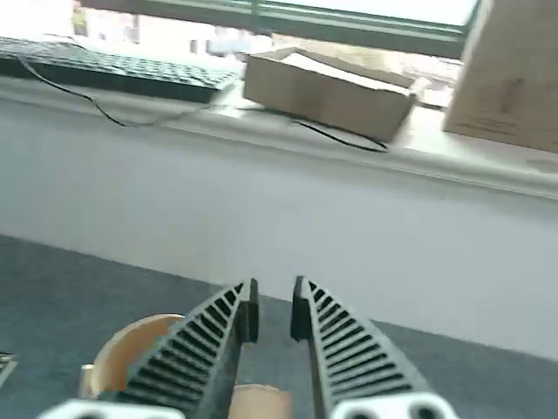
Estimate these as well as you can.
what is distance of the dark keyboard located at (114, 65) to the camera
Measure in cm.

roughly 49.7 cm

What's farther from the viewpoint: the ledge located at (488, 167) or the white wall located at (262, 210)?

the white wall

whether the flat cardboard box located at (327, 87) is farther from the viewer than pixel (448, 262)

no

